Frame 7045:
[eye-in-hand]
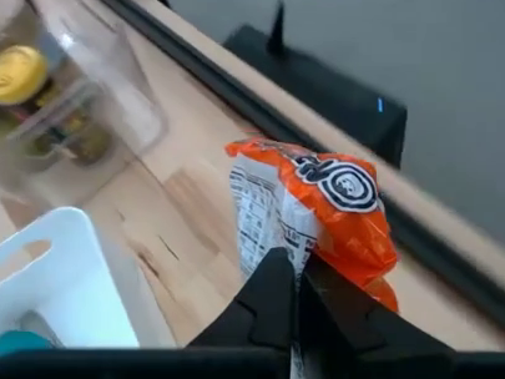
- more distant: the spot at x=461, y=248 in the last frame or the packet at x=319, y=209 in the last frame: the spot at x=461, y=248 in the last frame
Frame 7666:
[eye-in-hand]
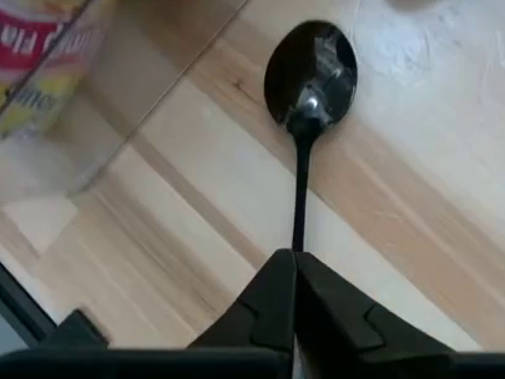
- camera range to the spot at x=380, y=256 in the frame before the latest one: 9.7 centimeters
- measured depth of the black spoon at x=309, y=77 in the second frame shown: 17.0 centimeters
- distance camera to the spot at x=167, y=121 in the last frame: 19.6 centimeters
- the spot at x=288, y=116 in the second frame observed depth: 17.1 centimeters
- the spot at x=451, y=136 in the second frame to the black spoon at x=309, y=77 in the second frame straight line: 6.3 centimeters
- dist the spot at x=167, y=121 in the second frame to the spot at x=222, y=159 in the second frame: 3.3 centimeters
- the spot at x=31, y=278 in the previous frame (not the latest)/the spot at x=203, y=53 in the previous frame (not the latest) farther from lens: the spot at x=203, y=53 in the previous frame (not the latest)
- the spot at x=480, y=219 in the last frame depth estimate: 16.4 centimeters
